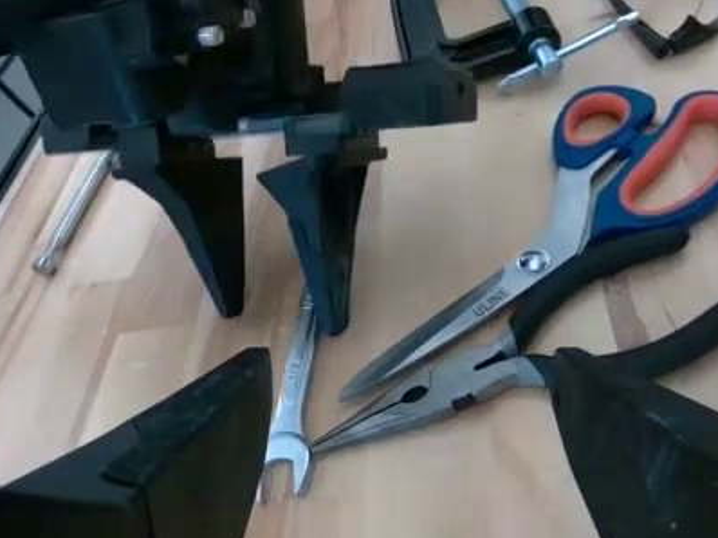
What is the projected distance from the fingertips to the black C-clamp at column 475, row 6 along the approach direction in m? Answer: 0.295 meters.
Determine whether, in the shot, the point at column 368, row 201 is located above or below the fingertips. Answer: Above.
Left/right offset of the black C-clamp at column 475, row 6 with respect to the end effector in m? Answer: 0.060 meters right.
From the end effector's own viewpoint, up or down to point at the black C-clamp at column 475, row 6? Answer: Up.
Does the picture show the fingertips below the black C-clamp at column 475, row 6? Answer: Yes.
